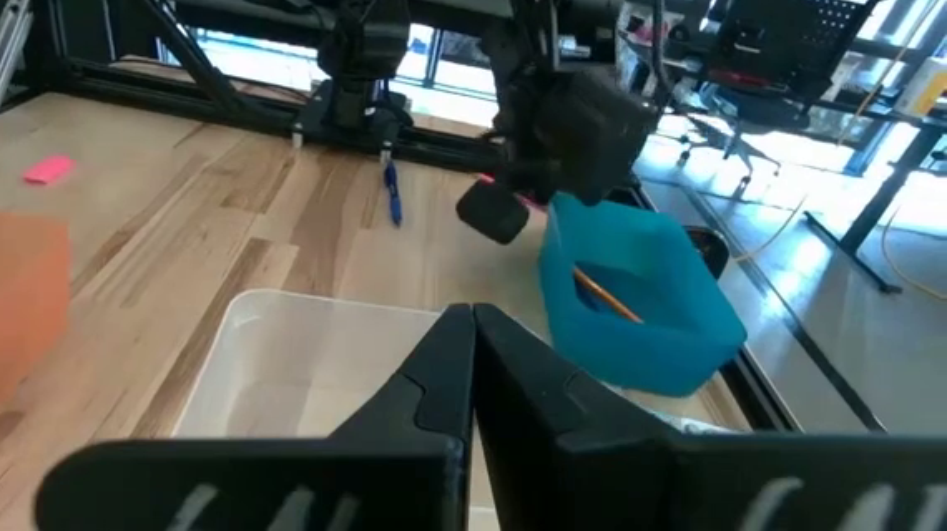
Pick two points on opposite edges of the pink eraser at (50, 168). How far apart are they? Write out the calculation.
Actual size ≈ 4.5 cm
Endpoints: (27, 181), (70, 159)
Size in the image = sqrt((70 - 27)^2 + (181 - 159)^2) = 48 px
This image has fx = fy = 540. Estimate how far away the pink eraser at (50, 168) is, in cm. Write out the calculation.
Distance = focal length * actual size / size in the image = 540 * 4.5 / 48 = 50.6 cm
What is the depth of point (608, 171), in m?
0.40
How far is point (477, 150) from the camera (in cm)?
71.2
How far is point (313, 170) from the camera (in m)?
0.61
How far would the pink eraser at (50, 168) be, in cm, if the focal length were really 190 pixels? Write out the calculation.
Distance = focal length * actual size / size in the image = 190 * 4.5 / 48 = 17.8 cm
